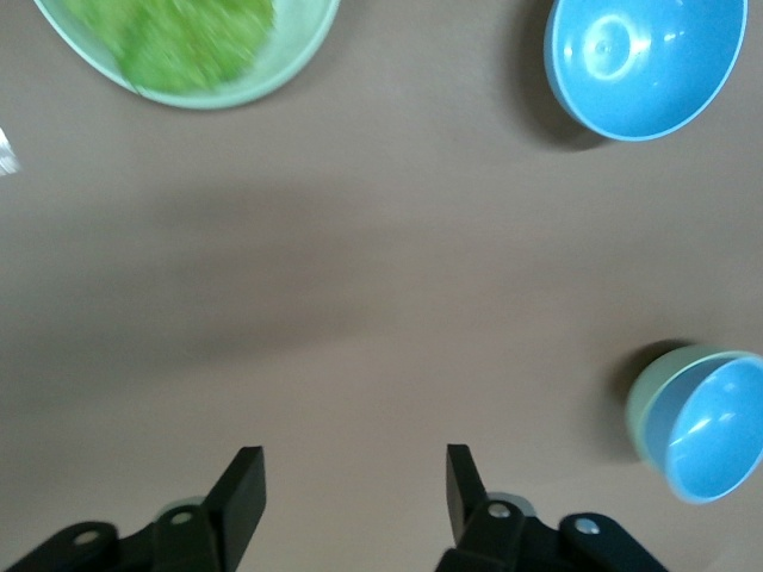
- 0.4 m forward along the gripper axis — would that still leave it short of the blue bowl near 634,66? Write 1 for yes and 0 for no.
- 0
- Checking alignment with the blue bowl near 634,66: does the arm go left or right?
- right
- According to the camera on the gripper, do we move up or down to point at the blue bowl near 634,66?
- up
